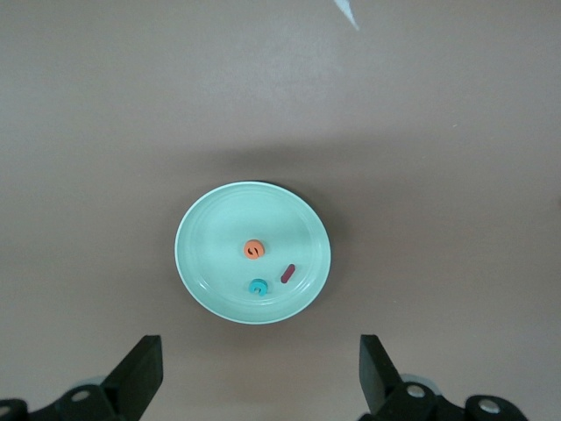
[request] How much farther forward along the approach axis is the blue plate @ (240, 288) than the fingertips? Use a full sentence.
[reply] For the fingertips to be even with the blue plate @ (240, 288), the arm must advance 297 millimetres.
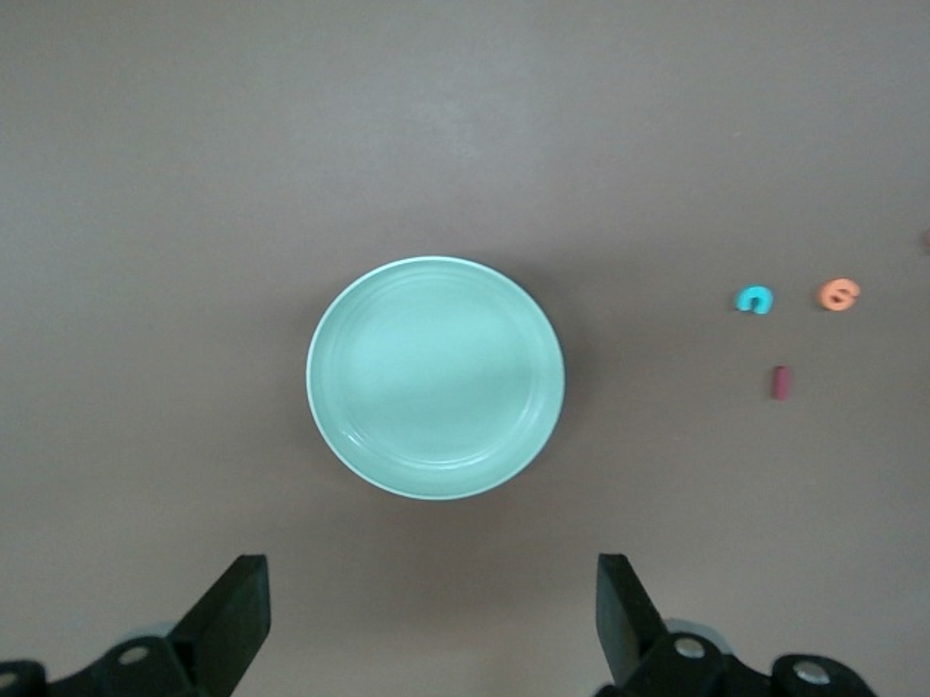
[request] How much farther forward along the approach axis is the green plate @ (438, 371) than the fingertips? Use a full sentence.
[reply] For the fingertips to be even with the green plate @ (438, 371), the arm must advance 291 millimetres.
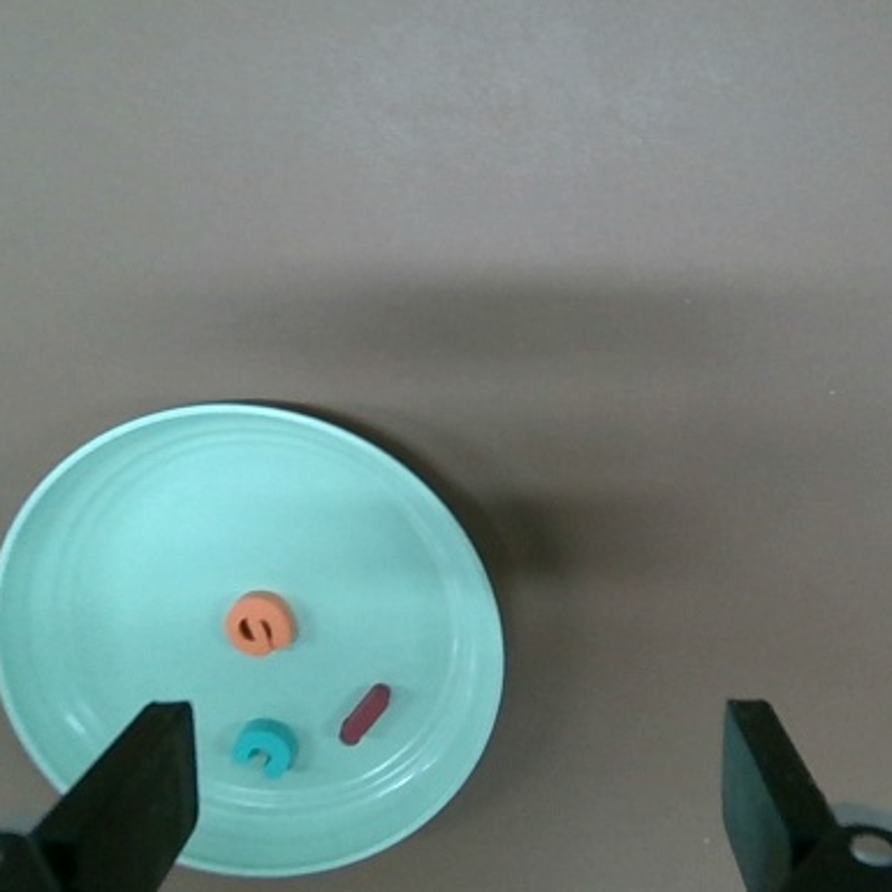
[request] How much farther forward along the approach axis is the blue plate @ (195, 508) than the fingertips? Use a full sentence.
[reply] For the fingertips to be even with the blue plate @ (195, 508), the arm must advance 187 millimetres.
